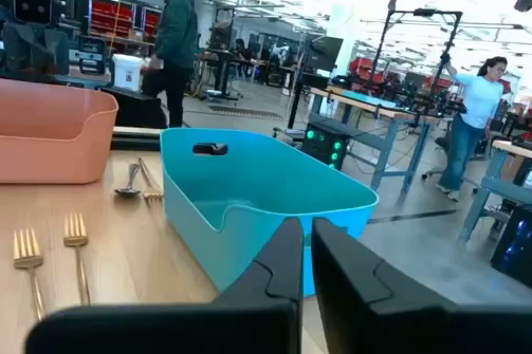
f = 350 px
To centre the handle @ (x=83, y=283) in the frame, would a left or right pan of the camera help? left
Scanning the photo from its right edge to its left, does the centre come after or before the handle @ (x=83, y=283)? before
